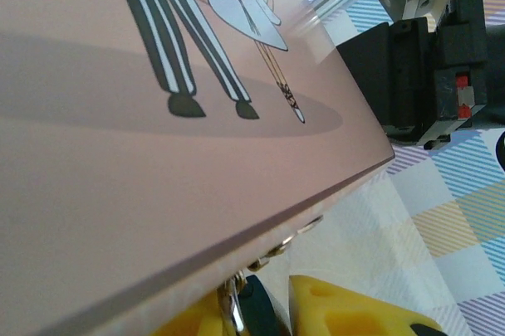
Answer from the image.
The distance from the fingertips to the padlock seen at <264, 323> is 0.9 inches.
